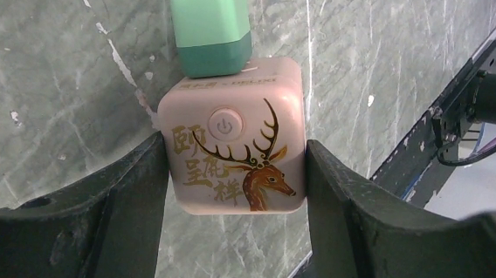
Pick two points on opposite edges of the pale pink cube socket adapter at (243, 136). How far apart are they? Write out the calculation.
Real size ≈ 5.4 cm
Endpoints: (165, 142), (303, 133)
Size in the image = sqrt((303 - 165)^2 + (142 - 133)^2) = 138 px
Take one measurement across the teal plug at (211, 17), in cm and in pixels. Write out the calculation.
Real size ≈ 3.2 cm
Endpoints: (173, 23), (247, 13)
Size in the image = sqrt((247 - 173)^2 + (23 - 13)^2) = 75 px
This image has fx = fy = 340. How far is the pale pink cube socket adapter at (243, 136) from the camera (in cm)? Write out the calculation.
Distance from the camera = focal length * real size / size in the image = 340 * 5.4 / 138 = 13.3 cm
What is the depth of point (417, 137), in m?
0.372
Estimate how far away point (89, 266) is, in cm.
7.3
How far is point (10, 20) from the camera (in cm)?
13.2
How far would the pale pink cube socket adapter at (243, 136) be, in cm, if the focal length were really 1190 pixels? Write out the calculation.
Distance from the camera = focal length * real size / size in the image = 1190 * 5.4 / 138 = 46.6 cm
